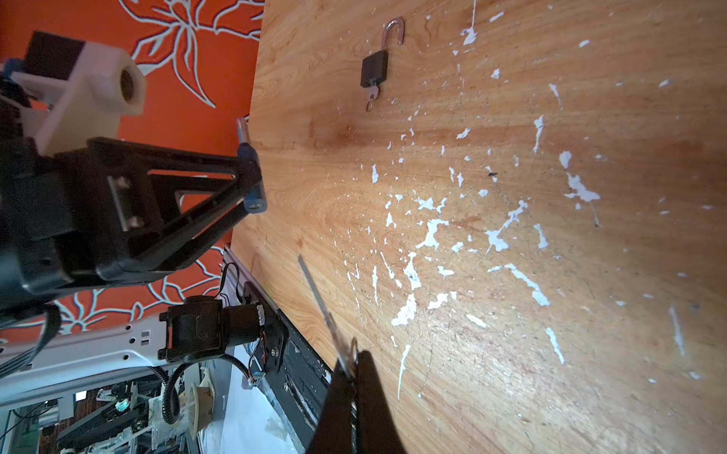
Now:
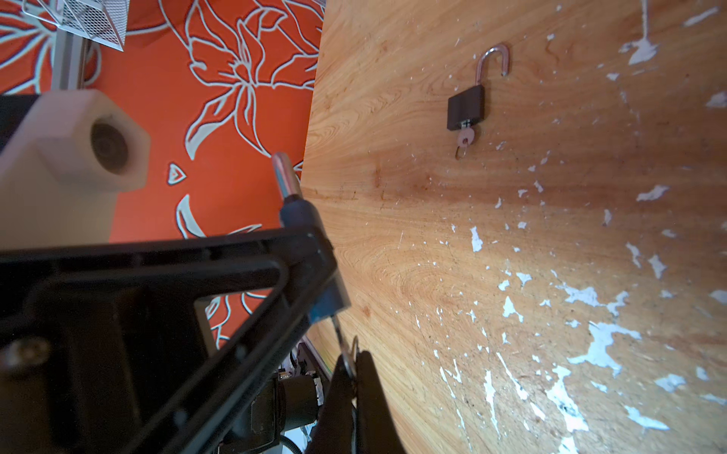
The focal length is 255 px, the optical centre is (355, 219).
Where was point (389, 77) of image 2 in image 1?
[324, 36]
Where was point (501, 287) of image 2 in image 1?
[386, 206]
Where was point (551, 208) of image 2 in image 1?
[416, 147]
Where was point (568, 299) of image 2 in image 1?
[419, 207]
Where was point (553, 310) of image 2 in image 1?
[412, 216]
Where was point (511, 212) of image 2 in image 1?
[396, 151]
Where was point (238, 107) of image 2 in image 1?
[177, 50]
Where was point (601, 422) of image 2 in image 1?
[426, 279]
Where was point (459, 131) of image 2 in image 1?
[369, 88]
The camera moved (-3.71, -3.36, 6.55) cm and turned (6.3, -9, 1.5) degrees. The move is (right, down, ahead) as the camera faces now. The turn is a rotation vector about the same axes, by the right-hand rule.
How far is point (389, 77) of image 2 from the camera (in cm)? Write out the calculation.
Same point in image 1: (324, 36)
Lens distortion: small, but non-square pixels can throw off triangulation
Estimated depth ≈ 35.3 cm
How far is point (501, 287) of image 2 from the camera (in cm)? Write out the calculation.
Same point in image 1: (386, 206)
Lens distortion: small
Without the rotation = (386, 206) rotated by (-6.3, 9, -1.5) degrees = (428, 233)
Disparity in x = 428 - 501 = -73 px
Pixels from centre = 428 - 355 = 73 px
Depth = (focal length * move right - pixels from centre * move ahead) / disparity = (255 * (-3.71) - 73 * 6.55) / (-73) = (-946.05 - 478.15) / (-73) = -1424.2 / (-73) = 19.5 cm
